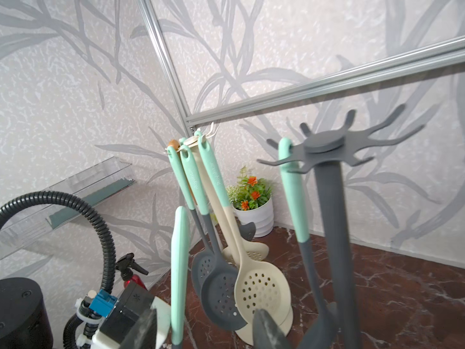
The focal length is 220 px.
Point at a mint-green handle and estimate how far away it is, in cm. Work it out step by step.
Location: (179, 312)
Edge pixels: (178, 344), (181, 206)
Apparent size = √((181 - 178)² + (344 - 206)²) = 138 px
Real size ≈ 10.5 cm
Distance = focal length · real size / apparent size = 220 · 10.5 / 138 = 16.7 cm
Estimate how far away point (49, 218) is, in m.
0.539
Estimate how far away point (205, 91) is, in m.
0.714
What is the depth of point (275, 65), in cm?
52.7
